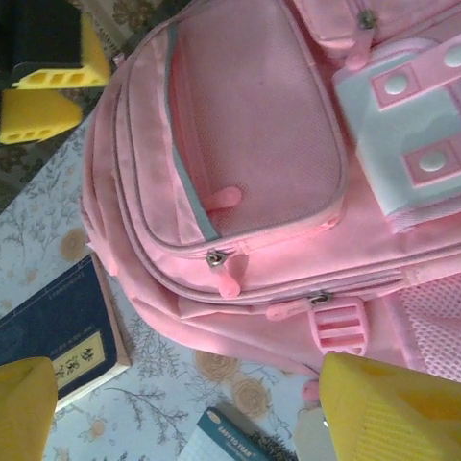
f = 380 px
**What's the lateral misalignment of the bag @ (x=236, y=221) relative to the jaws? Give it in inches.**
Around 1.4 inches right.

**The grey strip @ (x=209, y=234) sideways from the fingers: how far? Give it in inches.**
It's 0.7 inches right.

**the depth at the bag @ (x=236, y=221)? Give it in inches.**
It's 10.1 inches away.

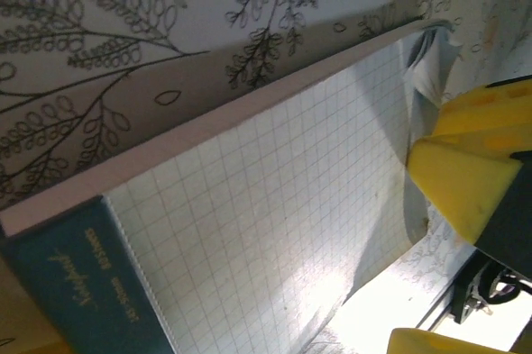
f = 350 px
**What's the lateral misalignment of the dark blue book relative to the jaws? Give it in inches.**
Around 1.3 inches left.

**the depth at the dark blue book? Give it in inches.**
It's 2.4 inches away.

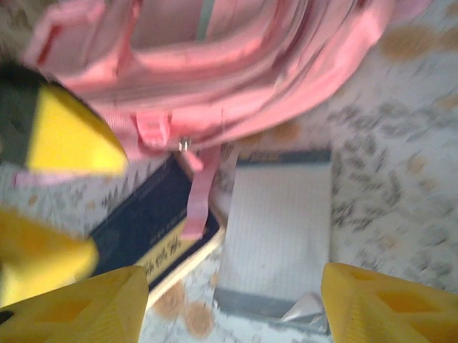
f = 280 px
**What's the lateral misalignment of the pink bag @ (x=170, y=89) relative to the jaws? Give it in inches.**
Around 2.2 inches left.

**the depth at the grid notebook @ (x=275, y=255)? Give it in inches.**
It's 9.5 inches away.

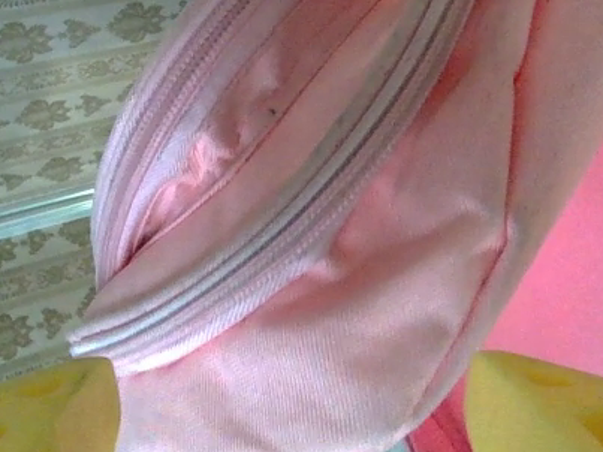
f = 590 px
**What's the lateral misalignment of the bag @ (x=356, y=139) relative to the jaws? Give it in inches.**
Around 0.6 inches right.

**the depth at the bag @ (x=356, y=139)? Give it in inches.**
It's 5.4 inches away.

